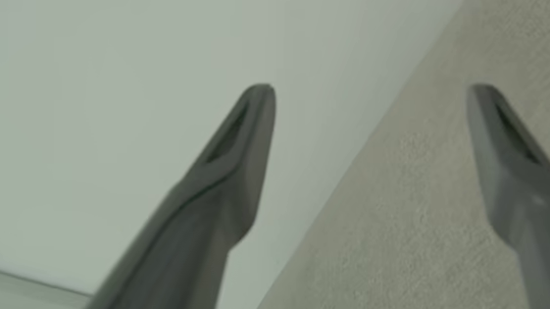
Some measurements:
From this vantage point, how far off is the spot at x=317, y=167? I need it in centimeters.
In camera coordinates, the spot at x=317, y=167 has a depth of 81.7 cm.
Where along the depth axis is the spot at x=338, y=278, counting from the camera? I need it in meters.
The distance between the lens and the spot at x=338, y=278 is 0.434 m.
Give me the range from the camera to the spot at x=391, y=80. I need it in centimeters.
Looking through the camera, the spot at x=391, y=80 is about 68.1 cm away.
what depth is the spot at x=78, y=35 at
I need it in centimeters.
Relative to the camera, the spot at x=78, y=35 sits at a depth of 72.2 cm.
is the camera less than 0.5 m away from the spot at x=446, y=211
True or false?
True
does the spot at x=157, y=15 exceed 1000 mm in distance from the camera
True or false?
False
